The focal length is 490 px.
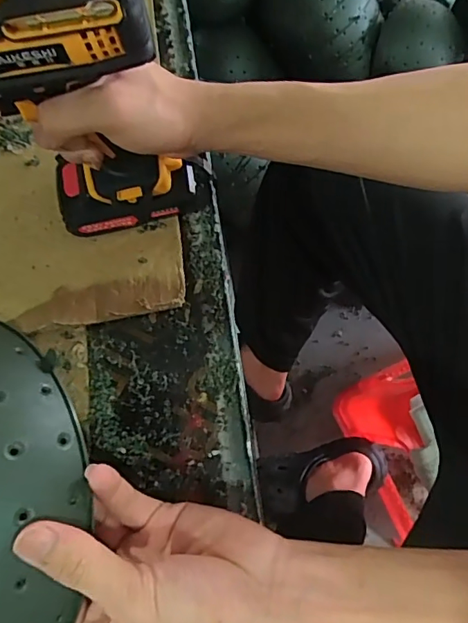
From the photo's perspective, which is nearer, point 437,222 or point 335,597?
point 335,597

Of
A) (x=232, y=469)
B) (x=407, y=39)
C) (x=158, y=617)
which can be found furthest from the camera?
(x=407, y=39)

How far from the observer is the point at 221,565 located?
0.249m

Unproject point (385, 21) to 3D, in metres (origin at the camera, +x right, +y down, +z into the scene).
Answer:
(0.304, -0.587, 0.920)

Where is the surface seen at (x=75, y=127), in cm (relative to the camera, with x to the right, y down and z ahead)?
(-9.0, -10.7, 29.2)

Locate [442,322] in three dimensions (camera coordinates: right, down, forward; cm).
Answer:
(21.0, 1.1, 47.0)

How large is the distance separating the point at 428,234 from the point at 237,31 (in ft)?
2.385

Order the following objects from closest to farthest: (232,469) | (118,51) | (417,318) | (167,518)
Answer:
(118,51) → (167,518) → (232,469) → (417,318)

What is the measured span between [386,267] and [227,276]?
0.595 feet

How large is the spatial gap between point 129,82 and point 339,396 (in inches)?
36.02

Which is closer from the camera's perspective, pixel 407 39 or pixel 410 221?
pixel 410 221

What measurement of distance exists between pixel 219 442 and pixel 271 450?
0.735 metres

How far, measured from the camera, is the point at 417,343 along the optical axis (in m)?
0.471

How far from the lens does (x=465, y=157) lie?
0.975 feet

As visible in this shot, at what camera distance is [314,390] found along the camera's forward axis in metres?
1.103

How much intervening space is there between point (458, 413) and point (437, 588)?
21.8 centimetres

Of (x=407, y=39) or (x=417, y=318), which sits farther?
(x=407, y=39)

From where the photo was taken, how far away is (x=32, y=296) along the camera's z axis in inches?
16.47

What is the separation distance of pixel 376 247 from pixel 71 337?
0.971ft

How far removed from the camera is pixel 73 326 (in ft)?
1.331

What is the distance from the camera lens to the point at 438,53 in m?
0.839

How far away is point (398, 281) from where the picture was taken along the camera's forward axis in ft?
1.582

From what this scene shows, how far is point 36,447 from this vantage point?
0.850 ft
